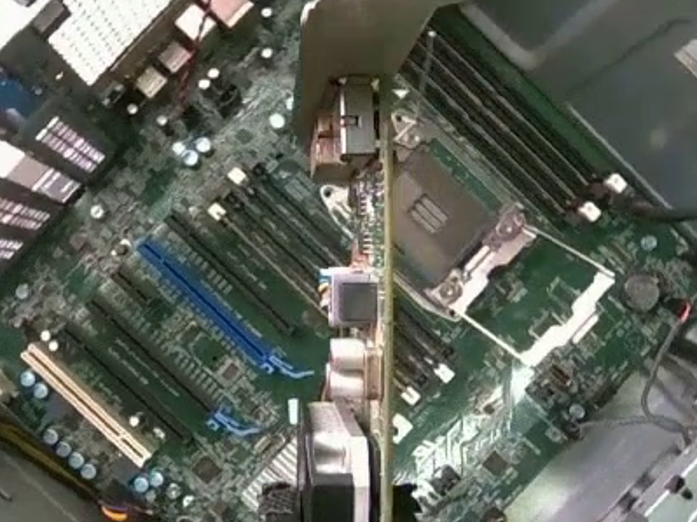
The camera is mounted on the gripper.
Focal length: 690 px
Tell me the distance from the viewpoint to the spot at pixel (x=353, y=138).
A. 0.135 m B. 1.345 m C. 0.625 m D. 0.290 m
A
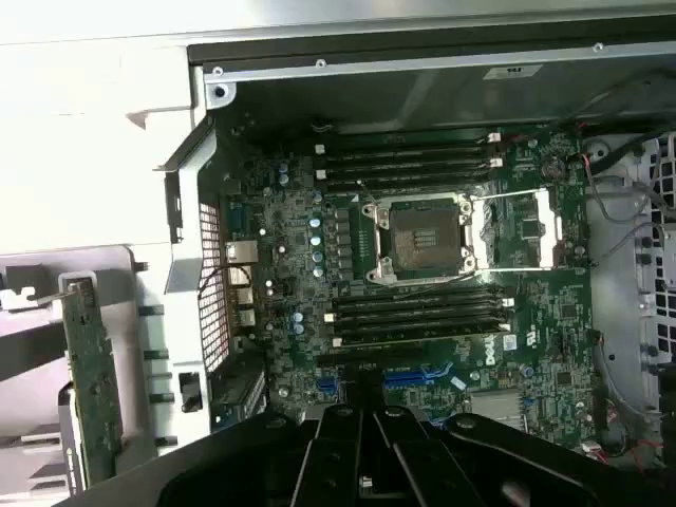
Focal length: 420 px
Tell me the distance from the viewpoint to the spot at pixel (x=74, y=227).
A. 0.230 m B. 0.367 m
B
